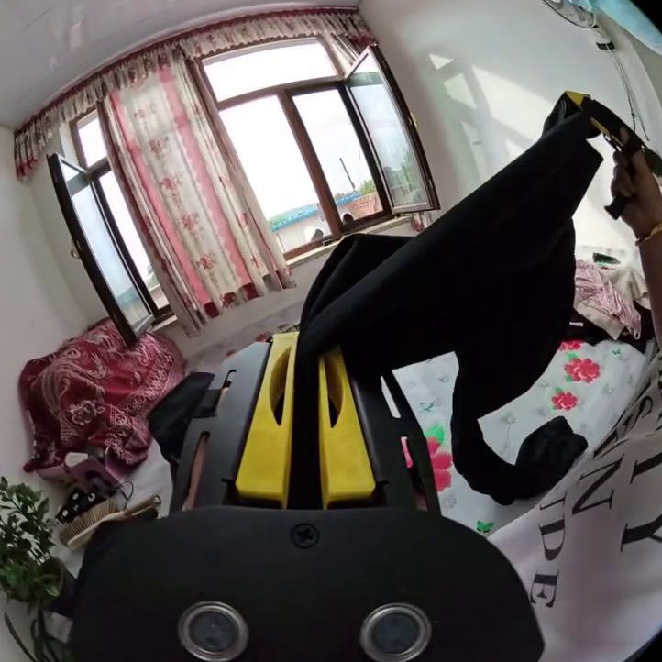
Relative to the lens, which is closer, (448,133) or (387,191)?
(448,133)

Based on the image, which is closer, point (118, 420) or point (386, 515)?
point (386, 515)

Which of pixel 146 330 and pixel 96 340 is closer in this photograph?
pixel 96 340

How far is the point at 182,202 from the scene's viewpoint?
156.8 centimetres

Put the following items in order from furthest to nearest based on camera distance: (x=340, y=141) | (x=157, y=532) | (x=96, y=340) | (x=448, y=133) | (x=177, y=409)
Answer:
(x=340, y=141), (x=448, y=133), (x=96, y=340), (x=177, y=409), (x=157, y=532)

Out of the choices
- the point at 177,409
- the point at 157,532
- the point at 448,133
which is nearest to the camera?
the point at 157,532

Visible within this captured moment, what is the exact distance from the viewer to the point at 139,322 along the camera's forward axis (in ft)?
5.507

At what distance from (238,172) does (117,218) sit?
1109mm

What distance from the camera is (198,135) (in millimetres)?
1406

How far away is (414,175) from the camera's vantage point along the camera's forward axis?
6.459ft

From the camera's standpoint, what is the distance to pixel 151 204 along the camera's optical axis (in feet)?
4.807

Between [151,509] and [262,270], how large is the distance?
178.6cm

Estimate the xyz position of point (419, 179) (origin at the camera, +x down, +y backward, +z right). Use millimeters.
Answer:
(-1300, -1937, 780)

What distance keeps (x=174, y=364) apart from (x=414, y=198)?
249.2 centimetres

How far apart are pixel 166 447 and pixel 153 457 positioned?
46.3 cm

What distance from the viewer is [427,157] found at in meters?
1.826

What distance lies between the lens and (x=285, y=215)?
2.131m

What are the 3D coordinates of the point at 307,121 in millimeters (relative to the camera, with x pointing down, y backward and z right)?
(-1830, -1811, -171)

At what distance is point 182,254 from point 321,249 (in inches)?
45.84

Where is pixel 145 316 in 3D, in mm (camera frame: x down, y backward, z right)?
(-125, -1821, -1560)

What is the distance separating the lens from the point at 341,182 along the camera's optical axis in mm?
2178

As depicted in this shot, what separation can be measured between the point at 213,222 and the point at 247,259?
399 millimetres

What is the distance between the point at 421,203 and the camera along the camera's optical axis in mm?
2116
